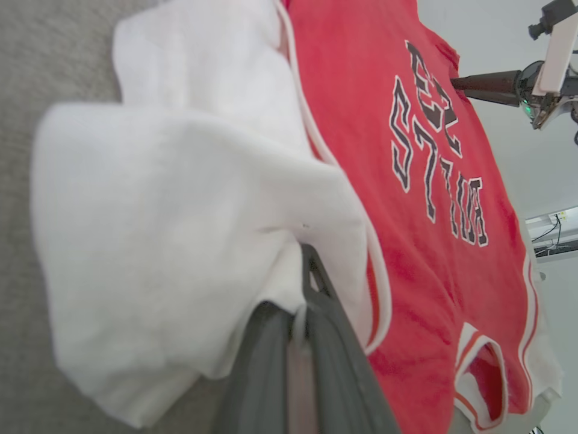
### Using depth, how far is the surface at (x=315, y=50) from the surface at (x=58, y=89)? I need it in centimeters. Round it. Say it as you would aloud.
twelve centimetres

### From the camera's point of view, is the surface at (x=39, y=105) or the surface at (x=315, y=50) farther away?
the surface at (x=315, y=50)

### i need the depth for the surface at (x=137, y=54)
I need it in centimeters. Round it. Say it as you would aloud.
eight centimetres

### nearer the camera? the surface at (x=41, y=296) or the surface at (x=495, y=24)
the surface at (x=41, y=296)

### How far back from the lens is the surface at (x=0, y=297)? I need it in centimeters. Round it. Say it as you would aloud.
six centimetres

